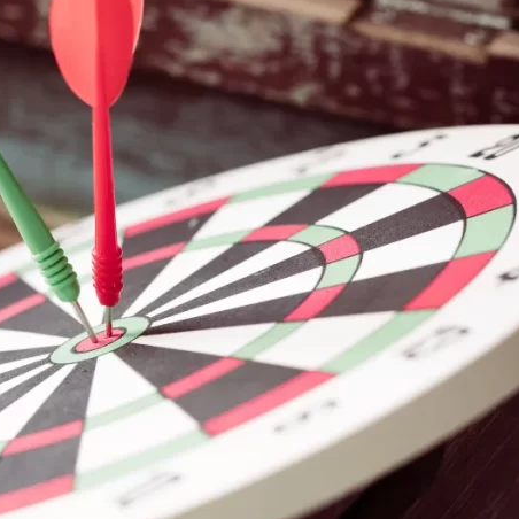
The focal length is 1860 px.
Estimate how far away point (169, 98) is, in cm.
72.6
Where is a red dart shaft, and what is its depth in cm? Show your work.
Pixel: (105, 214)
Opposite edges: (98, 103), (110, 306)
Span in pixels = sqrt((110 - 98)^2 + (306 - 103)^2) = 203 px
Actual span: about 5.3 cm
Depth = focal length * actual span / span in pixels = 1860 * 5.3 / 203 = 48.6 cm
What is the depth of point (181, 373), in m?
0.454
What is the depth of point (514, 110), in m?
0.643
